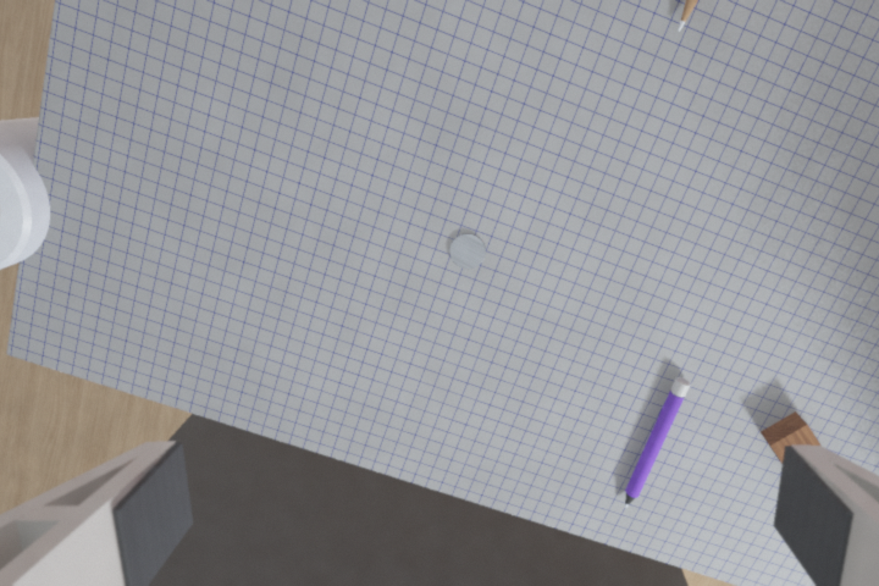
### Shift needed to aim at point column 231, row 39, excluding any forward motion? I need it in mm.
left by 148 mm; up by 107 mm

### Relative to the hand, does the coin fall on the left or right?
left

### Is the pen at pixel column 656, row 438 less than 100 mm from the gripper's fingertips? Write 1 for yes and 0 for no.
0

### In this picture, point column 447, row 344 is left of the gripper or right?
left

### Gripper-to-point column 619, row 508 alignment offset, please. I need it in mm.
right by 99 mm; down by 217 mm

